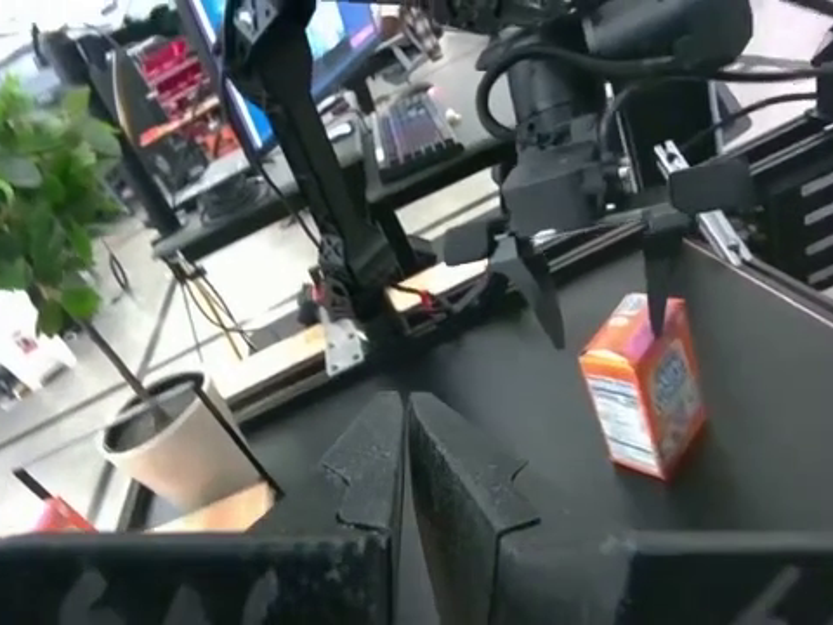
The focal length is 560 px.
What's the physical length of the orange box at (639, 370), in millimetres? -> Somewhere around 137mm.
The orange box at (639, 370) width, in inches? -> The orange box at (639, 370): about 3.1in.
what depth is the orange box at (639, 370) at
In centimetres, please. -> Depth: 36.6cm.
